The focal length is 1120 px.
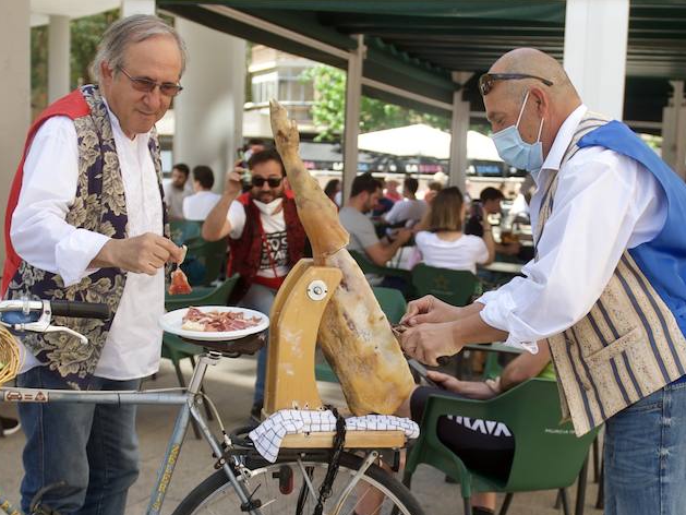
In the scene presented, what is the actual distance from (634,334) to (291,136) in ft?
3.39

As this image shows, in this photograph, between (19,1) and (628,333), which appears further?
(19,1)

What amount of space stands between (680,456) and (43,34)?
38.7 metres

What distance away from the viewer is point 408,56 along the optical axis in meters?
14.2

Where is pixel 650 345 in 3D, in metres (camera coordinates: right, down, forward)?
(0.74, 0.21, 2.65)

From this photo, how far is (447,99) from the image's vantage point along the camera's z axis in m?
16.6

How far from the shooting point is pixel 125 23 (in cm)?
318

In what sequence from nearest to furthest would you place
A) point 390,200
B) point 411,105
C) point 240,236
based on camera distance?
point 240,236, point 411,105, point 390,200

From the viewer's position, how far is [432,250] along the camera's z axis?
7.80 metres

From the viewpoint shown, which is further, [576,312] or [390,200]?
[390,200]

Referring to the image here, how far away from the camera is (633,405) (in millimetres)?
2728

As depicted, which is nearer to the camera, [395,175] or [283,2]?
[283,2]

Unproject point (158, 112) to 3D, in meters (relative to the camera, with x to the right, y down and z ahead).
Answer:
(-0.51, -0.40, 3.19)

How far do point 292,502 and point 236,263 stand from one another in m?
3.56

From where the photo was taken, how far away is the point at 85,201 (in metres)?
3.13

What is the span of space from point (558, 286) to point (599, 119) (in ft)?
1.58

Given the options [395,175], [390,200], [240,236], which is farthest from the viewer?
[395,175]

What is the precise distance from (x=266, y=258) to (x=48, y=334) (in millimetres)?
3368

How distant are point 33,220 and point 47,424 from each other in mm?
599

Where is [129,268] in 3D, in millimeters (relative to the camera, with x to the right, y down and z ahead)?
(-543, 32, 2898)

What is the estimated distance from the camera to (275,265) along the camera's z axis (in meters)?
6.47

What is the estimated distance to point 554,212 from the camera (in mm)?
2610

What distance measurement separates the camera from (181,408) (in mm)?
3069
